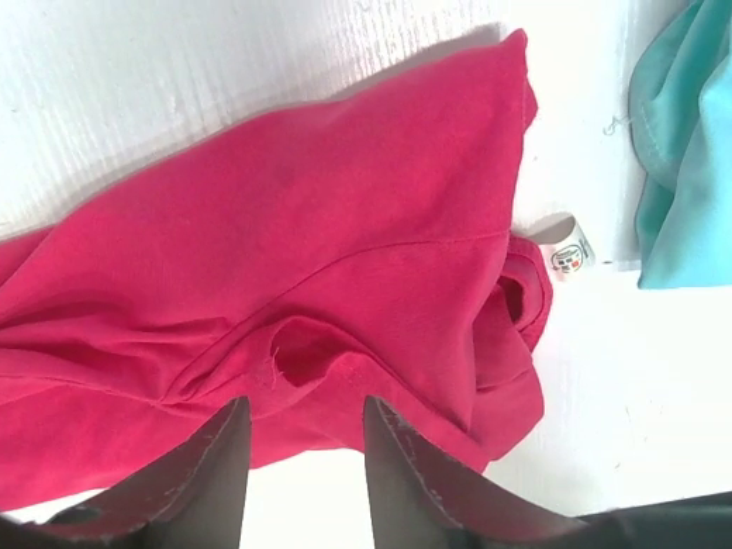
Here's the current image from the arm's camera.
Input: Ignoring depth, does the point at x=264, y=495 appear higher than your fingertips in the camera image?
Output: no
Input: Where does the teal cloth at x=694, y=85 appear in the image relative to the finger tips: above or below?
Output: above
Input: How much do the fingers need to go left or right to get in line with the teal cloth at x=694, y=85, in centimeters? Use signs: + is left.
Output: -15.1
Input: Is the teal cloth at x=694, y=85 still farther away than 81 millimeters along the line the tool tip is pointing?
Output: yes
